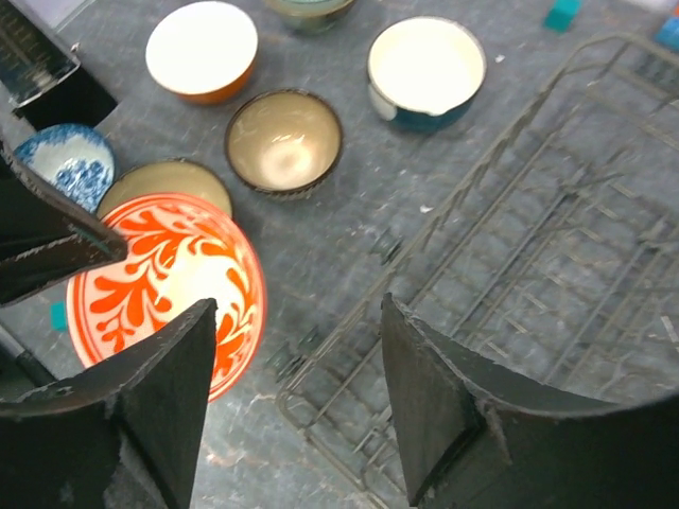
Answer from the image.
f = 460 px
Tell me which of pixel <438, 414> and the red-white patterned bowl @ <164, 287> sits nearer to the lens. pixel <438, 414>
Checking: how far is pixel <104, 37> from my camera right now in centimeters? roughly 54.1 cm
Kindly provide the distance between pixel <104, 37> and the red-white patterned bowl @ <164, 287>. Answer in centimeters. roughly 43.2 cm
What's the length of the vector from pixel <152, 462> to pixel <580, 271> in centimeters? roughly 44.4 cm
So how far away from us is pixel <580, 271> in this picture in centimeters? roughly 44.3 cm
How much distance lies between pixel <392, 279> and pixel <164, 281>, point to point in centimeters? roughly 22.8 cm
